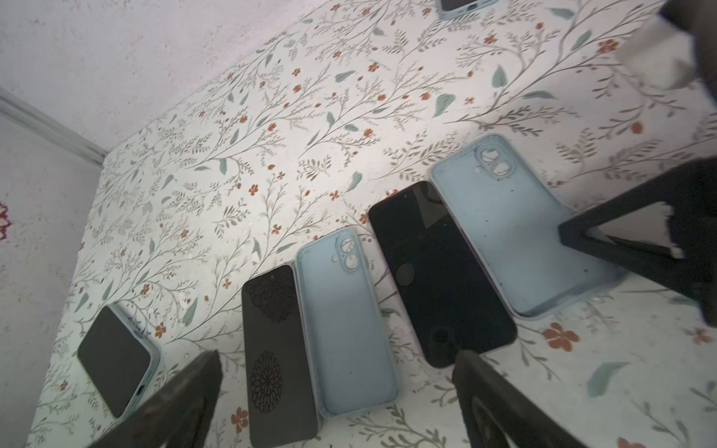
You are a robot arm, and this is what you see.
**Question:** Could you tell me whether the pale blue soft phone case located at (509, 215) would fit into a gap 120 mm wide? Write 1 for yes and 0 for no.
**Answer:** 1

**Question:** How far into the scene is the pale blue soft phone case located at (509, 215), counting from the camera in millimetres? A rough figure will do. Leave out the unit.
**Answer:** 220

